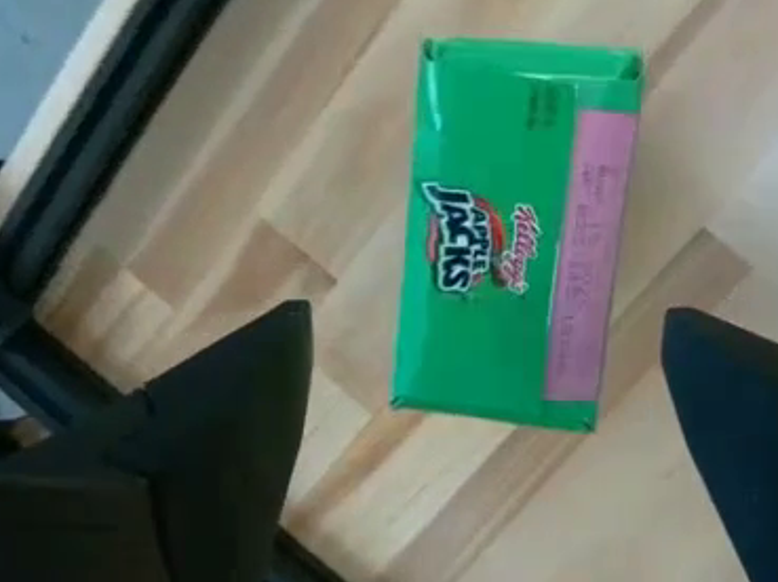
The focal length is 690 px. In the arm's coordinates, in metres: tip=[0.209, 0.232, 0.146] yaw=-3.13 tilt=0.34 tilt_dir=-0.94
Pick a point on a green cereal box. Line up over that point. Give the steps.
Green cereal box: pixel (513, 230)
Spot straight below the gripper: (500, 312)
Offset right in the picture: about 0.002 m
Offset up in the picture: about 0.015 m
Picture right, in the arm's axes = (cos(yaw), sin(yaw)) = (cos(-3.13), sin(-3.13)) = (-1.000, -0.012)
Picture up, in the arm's axes = (-sin(yaw), cos(yaw)) = (0.012, -1.000)
Move = offset right * picture right + offset up * picture up = 0.002 * (-1.000, -0.012) + 0.015 * (0.012, -1.000) = (-0.002, -0.015) m
Goal = tip + move = (0.209, 0.232) + (-0.002, -0.015) = (0.207, 0.217) m
Length of the move = sqrt((-0.002)^2 + (-0.015)^2) = 0.015 m
Lined up before moving (within 0.02 m)? 0.015 < 0.02, so yes
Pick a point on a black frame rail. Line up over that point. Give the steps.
Black frame rail: pixel (148, 104)
Spot straight below the gripper: (500, 312)
Offset right in the picture: about -0.144 m
Offset up in the picture: about 0.050 m
Picture right, in the arm's axes = (cos(yaw), sin(yaw)) = (cos(-3.13), sin(-3.13)) = (-1.000, -0.012)
Picture up, in the arm's axes = (-sin(yaw), cos(yaw)) = (0.012, -1.000)
Move = offset right * picture right + offset up * picture up = -0.144 * (-1.000, -0.012) + 0.050 * (0.012, -1.000) = (0.145, -0.048) m
Goal = tip + move = (0.209, 0.232) + (0.145, -0.048) = (0.354, 0.184) m
Length of the move = sqrt(0.145^2 + (-0.048)^2) = 0.153 m
Lined up before moving (within 0.02 m)? 0.153 >= 0.02, so no
